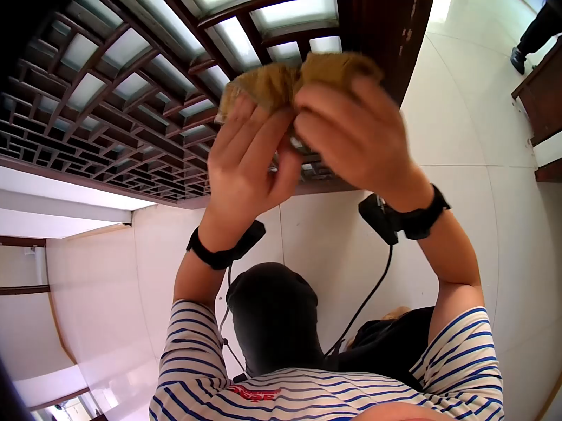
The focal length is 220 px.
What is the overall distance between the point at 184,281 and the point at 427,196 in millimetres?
332

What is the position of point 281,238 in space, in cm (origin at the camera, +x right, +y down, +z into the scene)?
(0.0, 9.2, 71.5)

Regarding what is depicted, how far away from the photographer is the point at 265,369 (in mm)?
318

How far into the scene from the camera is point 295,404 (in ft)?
0.510

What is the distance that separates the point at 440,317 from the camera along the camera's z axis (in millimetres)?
207

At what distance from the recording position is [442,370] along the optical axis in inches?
5.91

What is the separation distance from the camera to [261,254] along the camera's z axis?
28.56 inches

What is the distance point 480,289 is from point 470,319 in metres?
0.066

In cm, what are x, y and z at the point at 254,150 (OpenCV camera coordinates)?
(-2.1, -4.6, 16.0)

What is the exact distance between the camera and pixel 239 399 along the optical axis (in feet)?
0.530

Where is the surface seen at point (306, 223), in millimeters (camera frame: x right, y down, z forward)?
(84, 41, 695)

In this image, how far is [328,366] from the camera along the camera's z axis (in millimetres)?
403

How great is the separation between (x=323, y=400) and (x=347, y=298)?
0.526 metres

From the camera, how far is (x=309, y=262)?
0.691 m

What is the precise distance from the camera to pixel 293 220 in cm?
70.7
